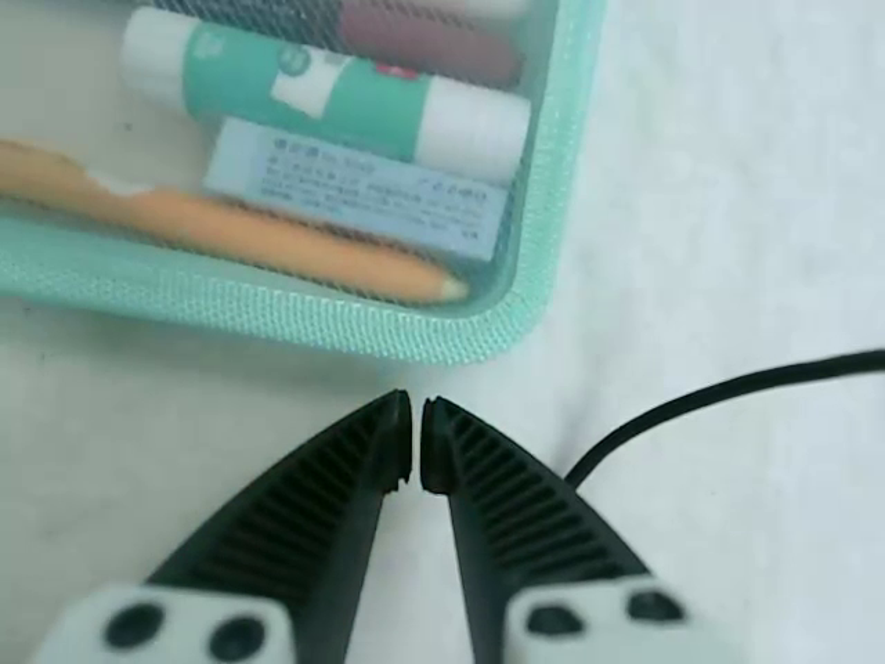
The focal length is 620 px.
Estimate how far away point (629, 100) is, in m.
0.203
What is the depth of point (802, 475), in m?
0.193
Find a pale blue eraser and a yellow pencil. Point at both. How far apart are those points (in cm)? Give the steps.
Pale blue eraser: pixel (360, 186), depth ≈ 16.5 cm
Yellow pencil: pixel (237, 235), depth ≈ 15.9 cm
Gap across the image ≈ 3.3 cm
Depth gap = 16.5 - 15.9 = 0.6 cm
Total distance = sqrt(gap across the image^2 + depth gap^2) = sqrt(3.3^2 + 0.6^2) = 3.4 cm
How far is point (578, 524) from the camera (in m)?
0.096
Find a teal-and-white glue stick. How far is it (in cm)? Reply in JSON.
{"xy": [318, 89], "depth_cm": 16.1}
